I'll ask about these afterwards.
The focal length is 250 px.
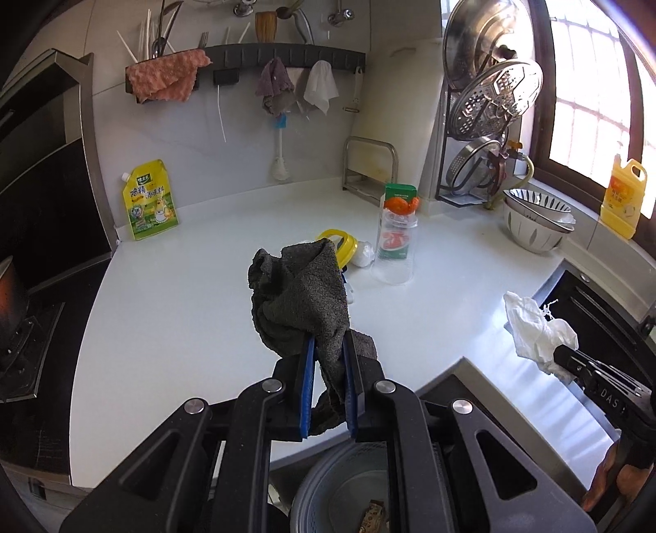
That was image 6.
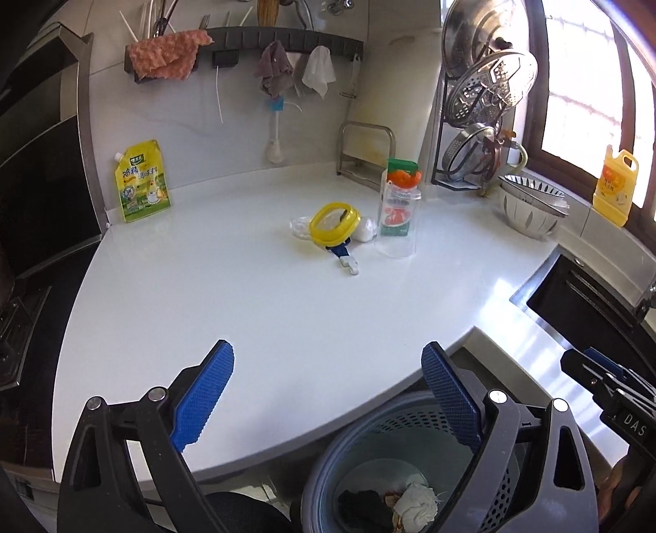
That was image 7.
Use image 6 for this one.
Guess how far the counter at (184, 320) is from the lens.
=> 295 mm
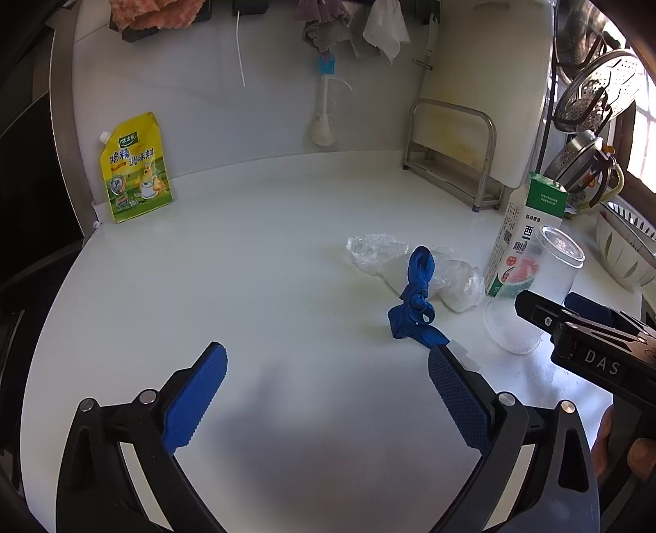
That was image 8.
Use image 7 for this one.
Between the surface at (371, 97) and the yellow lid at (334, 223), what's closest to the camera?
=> The yellow lid at (334, 223)
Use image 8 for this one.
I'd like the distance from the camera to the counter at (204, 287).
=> 219 mm
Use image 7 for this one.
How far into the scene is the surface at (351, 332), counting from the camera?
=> 244 mm
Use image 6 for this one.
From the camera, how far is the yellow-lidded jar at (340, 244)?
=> 353 mm
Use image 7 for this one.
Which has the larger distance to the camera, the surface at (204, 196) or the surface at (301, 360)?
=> The surface at (204, 196)
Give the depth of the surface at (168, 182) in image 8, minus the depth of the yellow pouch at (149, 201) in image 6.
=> -123 mm
